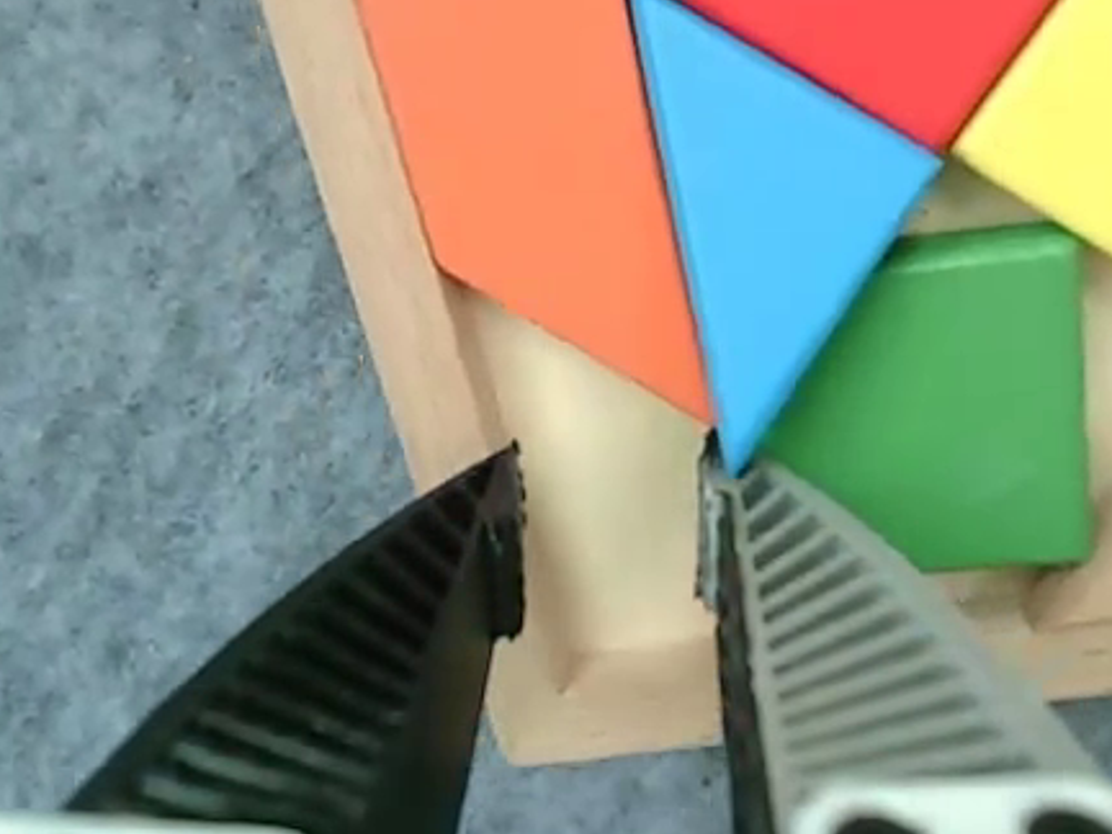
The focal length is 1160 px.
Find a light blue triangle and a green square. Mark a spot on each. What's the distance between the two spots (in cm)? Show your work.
Light blue triangle: at (791, 186), depth ≈ 10.9 cm
Green square: at (935, 418), depth ≈ 11.8 cm
Gap in the image plane ≈ 2.8 cm
Depth gap = 11.8 − 10.9 = 0.9 cm
Distance = √(gap in the image plane² + depth gap²) = √(2.8² + 0.9²) = 2.9 cm
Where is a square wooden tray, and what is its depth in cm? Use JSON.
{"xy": [608, 673], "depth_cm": 14.1}
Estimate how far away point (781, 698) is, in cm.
8.8
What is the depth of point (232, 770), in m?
0.083
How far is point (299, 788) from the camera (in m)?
0.083
